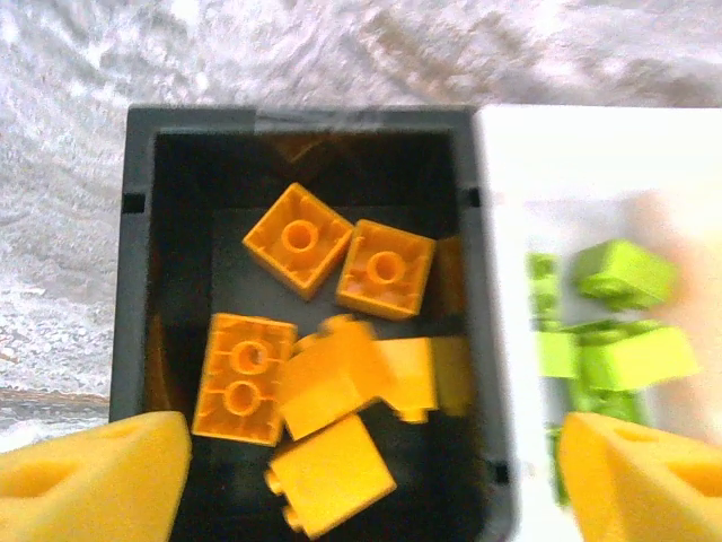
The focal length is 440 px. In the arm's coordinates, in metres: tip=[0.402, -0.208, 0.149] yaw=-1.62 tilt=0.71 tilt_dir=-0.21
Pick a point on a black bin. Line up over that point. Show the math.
Black bin: pixel (133, 282)
Spot straight below the gripper: (344, 414)
Error right in the image ≈ -0.068 m
Error up in the image ≈ 0.041 m
Image right, in the arm's axes = (cos(yaw), sin(yaw)) = (cos(-1.62), sin(-1.62)) = (-0.049, -0.999)
Image up, in the arm's axes = (-sin(yaw), cos(yaw)) = (0.999, -0.049)
Move = error right × image right + error up × image up = -0.068 × (-0.049, -0.999) + 0.041 × (0.999, -0.049) = (0.044, 0.066) m
New position = tip + move = (0.402, -0.208) + (0.044, 0.066) = (0.446, -0.142) m
Distance to move = √(0.044² + 0.066²) = 0.079 m
Lined up before the move (within 0.02 m)? 0.079 ≥ 0.02, so no
